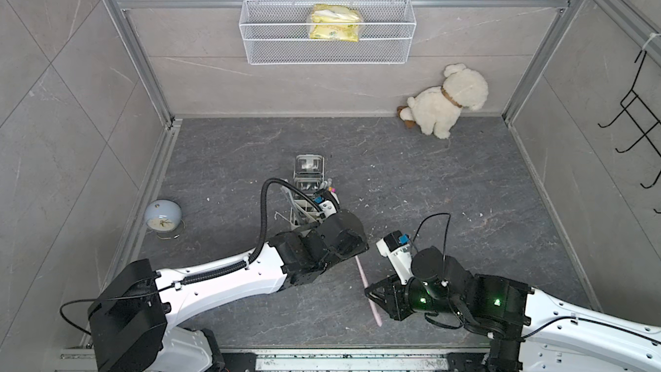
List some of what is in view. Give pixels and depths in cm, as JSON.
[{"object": "yellow wipes packet", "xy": [329, 21], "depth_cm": 89.5}, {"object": "white plush dog toy", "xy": [435, 110], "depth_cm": 111.6}, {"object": "black wire hook rack", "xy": [633, 95], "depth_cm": 77.5}, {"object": "white wire mesh basket", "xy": [294, 31], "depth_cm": 91.8}]
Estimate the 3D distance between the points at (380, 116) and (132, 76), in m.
0.797
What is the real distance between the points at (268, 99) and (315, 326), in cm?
72.4
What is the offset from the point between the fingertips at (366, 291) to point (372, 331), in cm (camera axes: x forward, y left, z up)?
7.9, -2.5, -12.4
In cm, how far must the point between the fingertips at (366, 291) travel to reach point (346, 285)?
15.6
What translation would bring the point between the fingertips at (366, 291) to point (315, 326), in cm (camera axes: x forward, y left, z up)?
8.5, 10.3, -11.5
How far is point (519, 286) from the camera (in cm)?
54.2
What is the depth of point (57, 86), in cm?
76.4
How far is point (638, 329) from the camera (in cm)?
46.4
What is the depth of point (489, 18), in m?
0.998
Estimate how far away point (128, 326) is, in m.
0.417
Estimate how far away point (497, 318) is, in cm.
51.9
